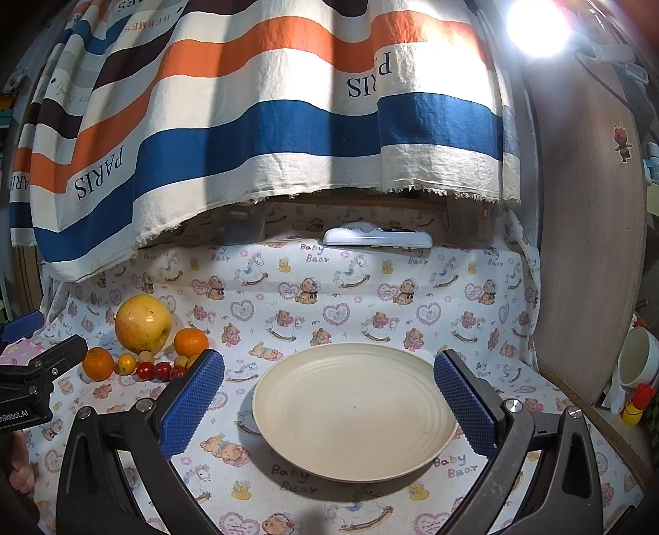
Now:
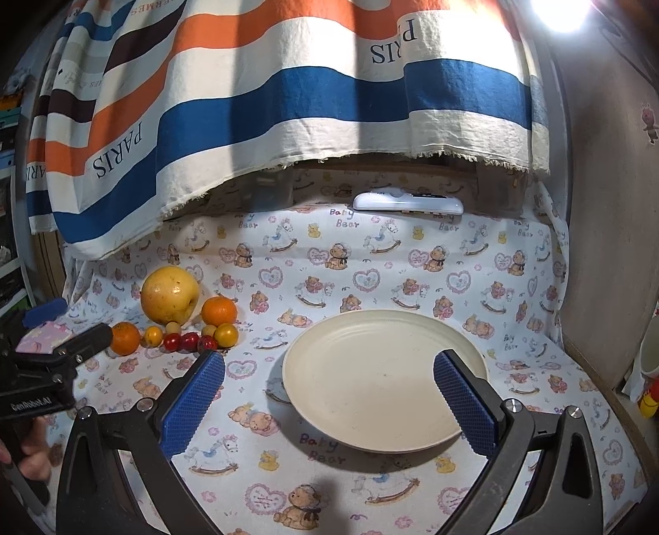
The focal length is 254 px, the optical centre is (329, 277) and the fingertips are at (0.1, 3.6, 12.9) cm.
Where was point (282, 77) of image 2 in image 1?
[258, 111]
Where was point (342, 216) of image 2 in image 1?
[312, 251]
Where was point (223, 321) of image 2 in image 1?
[195, 352]
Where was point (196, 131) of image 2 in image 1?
[173, 161]
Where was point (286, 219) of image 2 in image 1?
[257, 254]
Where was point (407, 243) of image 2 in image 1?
[376, 278]
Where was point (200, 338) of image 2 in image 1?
[172, 368]
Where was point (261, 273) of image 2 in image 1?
[233, 306]
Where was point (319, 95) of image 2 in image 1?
[293, 129]
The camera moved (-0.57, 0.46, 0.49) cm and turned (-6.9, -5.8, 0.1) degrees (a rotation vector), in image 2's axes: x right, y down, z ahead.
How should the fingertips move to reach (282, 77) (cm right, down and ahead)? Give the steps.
In image 1: (258, 111)
Lens distortion: too large to triangulate
Depth ≈ 20.2 cm
Right of the camera ≈ -4.9 cm
Down from the camera ≈ -21.1 cm
Offset = (right, down, depth) − fingertips = (-4.9, -21.1, 20.2) − (0.1, 3.6, 12.9) = (-5.0, -24.7, 7.3) cm
Between the fingers? no
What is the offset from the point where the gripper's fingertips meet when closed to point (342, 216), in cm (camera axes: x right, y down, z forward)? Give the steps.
In image 1: (312, 251)
Lens distortion: small
Corrected for the turn = (312, 251) rotated by (6.9, 5.8, -0.1) degrees = (338, 220)
Parallax in x = 338 − 342 = -4 px, too small to triangulate
Depth ≈ 31.0 cm
Right of the camera ≈ 1.6 cm
Down from the camera ≈ -7.7 cm
Offset = (right, down, depth) − fingertips = (1.6, -7.7, 31.0) − (0.1, 3.6, 12.9) = (1.5, -11.3, 18.1) cm
Between the fingers? no
